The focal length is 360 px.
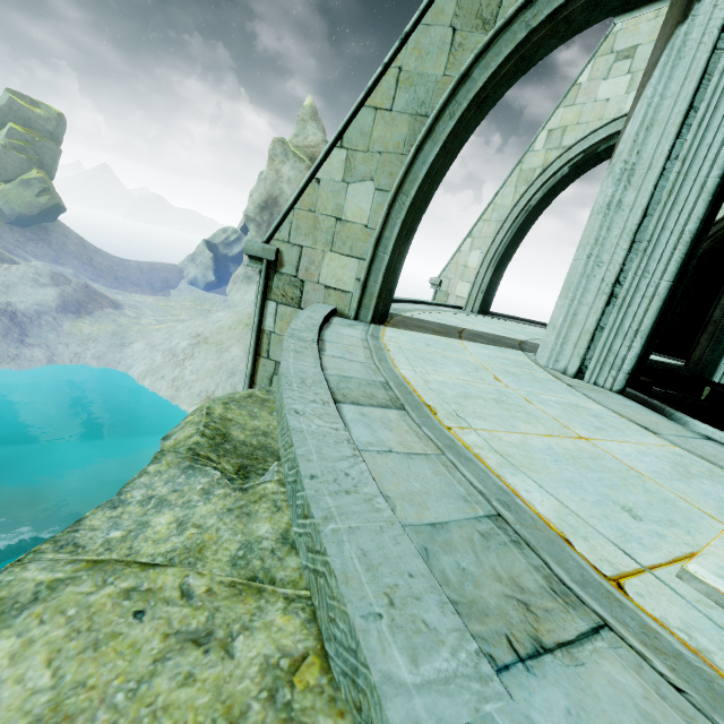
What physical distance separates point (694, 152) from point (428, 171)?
8.38ft

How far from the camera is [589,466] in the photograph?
201cm

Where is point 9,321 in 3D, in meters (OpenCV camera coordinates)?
(-32.25, -3.67, 33.12)

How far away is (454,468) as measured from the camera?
1.65m

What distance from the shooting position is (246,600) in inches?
39.8

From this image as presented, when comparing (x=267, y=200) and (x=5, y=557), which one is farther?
(x=267, y=200)

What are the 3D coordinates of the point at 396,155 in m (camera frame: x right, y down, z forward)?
(0.40, -2.39, 4.20)

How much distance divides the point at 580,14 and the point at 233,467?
5.37 m

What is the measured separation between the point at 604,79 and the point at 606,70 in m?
0.16

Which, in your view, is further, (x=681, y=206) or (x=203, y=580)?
(x=681, y=206)

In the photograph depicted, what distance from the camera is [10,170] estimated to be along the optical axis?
160 ft

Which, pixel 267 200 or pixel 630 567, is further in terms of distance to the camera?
pixel 267 200

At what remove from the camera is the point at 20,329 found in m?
33.5

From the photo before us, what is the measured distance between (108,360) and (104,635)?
42796mm

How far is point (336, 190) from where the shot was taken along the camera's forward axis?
4430mm

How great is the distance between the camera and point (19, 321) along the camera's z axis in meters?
33.9

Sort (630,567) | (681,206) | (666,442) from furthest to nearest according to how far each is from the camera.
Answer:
(681,206) → (666,442) → (630,567)

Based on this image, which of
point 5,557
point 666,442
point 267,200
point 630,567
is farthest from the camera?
point 267,200

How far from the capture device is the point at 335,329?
12.7ft

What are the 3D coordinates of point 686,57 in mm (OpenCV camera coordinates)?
(3188, -2999, 3561)

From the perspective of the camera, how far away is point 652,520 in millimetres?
1608

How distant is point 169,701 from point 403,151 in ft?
15.5

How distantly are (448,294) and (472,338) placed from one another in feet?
18.0
